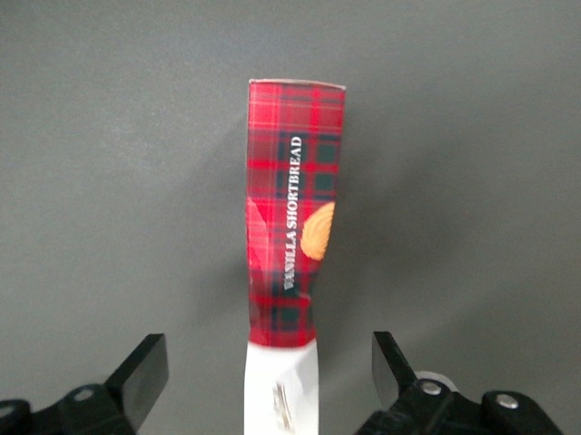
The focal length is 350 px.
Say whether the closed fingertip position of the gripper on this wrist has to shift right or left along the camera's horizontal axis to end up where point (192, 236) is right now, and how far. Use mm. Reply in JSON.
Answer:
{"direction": "left", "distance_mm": 62}

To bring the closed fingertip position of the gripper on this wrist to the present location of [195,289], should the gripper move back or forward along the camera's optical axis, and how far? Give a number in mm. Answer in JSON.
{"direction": "forward", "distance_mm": 104}

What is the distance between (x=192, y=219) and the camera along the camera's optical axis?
256 mm

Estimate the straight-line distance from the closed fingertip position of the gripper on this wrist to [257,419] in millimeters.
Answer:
52

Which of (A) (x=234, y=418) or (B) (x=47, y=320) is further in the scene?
(A) (x=234, y=418)

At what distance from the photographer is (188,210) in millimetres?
254

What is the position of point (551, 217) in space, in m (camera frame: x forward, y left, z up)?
(0.282, -0.208, 0.004)

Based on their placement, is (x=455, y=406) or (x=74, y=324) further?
(x=74, y=324)

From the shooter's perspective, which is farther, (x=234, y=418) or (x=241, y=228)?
(x=234, y=418)

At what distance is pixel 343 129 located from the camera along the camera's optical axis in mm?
252

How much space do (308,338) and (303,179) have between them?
7.8cm

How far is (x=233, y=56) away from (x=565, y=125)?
0.251m

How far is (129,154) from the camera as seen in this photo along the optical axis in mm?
242

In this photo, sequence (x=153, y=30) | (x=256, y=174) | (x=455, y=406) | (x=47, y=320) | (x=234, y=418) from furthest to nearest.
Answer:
(x=234, y=418) > (x=47, y=320) > (x=153, y=30) > (x=256, y=174) > (x=455, y=406)

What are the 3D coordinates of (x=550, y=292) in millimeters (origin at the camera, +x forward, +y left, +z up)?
(298, -219, -60)

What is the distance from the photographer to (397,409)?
91 millimetres

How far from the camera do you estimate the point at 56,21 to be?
0.221 metres

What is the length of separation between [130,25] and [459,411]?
267mm

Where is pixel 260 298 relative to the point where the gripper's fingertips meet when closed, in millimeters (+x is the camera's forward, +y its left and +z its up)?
(4, 4, 16)

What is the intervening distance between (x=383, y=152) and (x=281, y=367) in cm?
16.6

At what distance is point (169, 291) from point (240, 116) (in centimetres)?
14.0

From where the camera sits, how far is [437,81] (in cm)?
25.0

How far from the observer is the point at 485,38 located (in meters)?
0.247

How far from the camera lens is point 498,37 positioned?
0.247 metres

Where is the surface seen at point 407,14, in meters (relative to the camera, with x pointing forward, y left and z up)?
(0.238, -0.078, 0.142)

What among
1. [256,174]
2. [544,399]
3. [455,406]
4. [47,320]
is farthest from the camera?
[544,399]
